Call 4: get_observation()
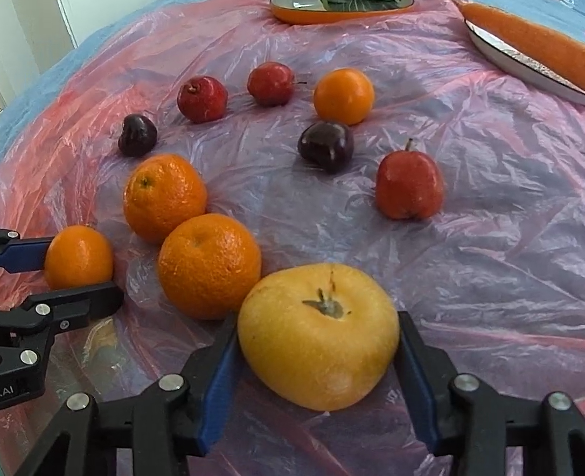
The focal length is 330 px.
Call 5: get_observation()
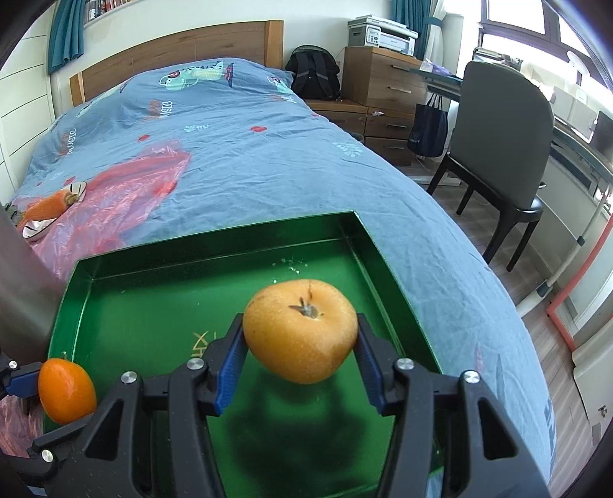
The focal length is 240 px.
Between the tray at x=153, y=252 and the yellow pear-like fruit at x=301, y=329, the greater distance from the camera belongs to the tray.
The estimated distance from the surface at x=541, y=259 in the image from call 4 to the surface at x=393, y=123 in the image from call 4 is 12 centimeters.
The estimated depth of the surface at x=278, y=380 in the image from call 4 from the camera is 9 centimeters.
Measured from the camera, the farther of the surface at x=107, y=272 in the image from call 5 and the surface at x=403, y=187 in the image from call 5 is the surface at x=403, y=187 in the image from call 5.
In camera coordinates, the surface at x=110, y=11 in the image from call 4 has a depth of 72 centimeters.
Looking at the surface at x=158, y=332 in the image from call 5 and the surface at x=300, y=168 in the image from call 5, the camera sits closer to the surface at x=158, y=332 in the image from call 5.
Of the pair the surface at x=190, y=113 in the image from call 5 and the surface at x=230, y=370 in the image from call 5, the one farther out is the surface at x=190, y=113 in the image from call 5.
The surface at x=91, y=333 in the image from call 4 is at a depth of 13 centimeters.
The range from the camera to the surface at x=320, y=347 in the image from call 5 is 9 centimeters.
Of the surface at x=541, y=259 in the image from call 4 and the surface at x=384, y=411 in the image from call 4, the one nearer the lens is the surface at x=384, y=411 in the image from call 4.
